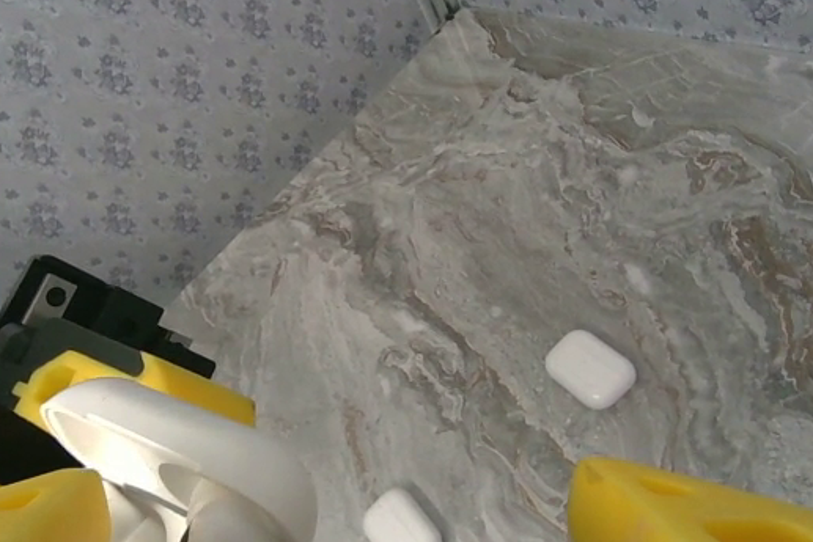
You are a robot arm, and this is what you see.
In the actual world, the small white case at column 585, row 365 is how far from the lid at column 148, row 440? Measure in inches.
Approx. 16.0 inches
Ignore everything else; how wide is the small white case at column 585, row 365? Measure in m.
Approx. 0.056 meters
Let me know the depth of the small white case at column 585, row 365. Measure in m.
Approx. 0.442 meters
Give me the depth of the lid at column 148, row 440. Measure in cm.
Approx. 10.1 centimeters
